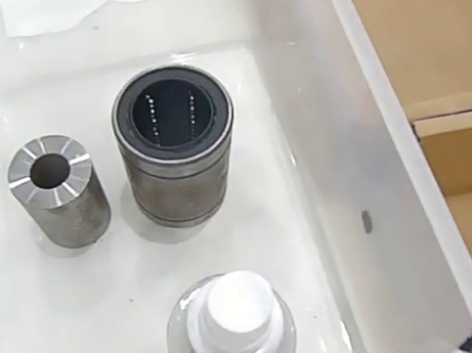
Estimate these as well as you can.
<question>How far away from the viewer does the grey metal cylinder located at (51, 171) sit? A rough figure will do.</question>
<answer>23 centimetres.</answer>
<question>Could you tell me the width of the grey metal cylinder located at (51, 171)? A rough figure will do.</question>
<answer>4 centimetres.</answer>
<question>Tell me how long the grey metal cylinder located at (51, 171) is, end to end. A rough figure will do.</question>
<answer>6 centimetres.</answer>
